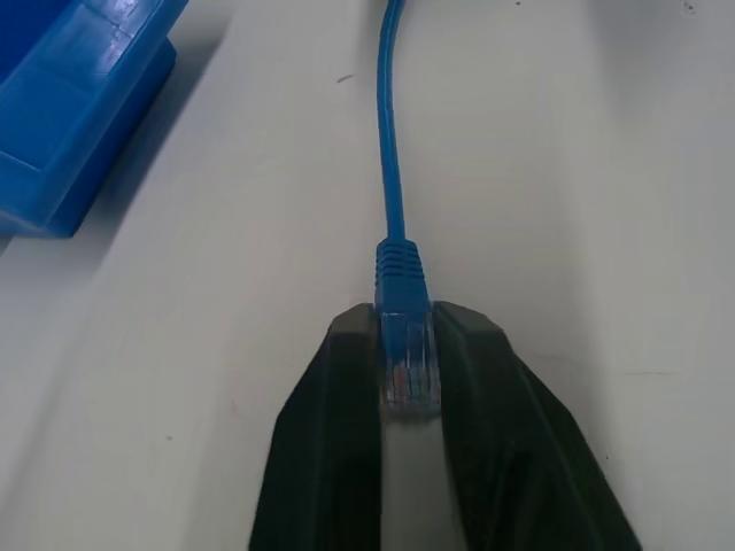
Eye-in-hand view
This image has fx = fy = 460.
Find the depth of the spot at pixel (x=52, y=401).

11.6 centimetres.

distance camera the spot at pixel (x=551, y=280)

10.2 centimetres.

How much extra depth does the spot at pixel (x=145, y=183) have over the spot at pixel (x=580, y=234)?

4.1 centimetres.

The spot at pixel (x=453, y=487) or the spot at pixel (x=539, y=281), which one's closer?

The spot at pixel (x=453, y=487).

